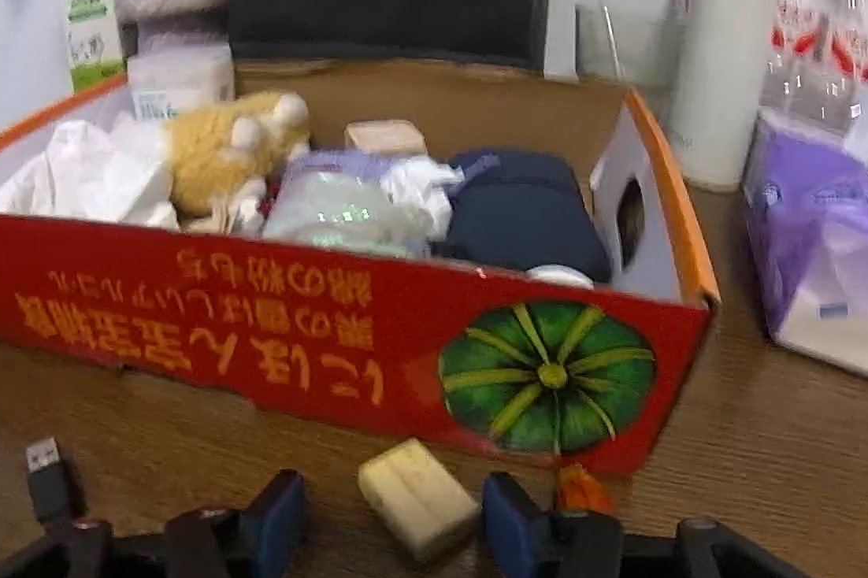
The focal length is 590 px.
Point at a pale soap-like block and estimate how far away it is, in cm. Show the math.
Location: (413, 492)
Edge pixels: (380, 455), (456, 542)
Size in pixels = sqrt((456 - 380)**2 + (542 - 455)**2) = 116 px
Real size ~ 3.3 cm
Distance = focal length * real size / size in pixels = 590 * 3.3 / 116 = 16.8 cm
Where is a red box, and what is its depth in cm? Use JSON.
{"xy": [500, 364], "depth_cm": 15.6}
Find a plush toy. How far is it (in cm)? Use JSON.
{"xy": [224, 150], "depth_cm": 27.8}
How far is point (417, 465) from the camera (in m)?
0.163
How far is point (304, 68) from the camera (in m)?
0.337
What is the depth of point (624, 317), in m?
0.136
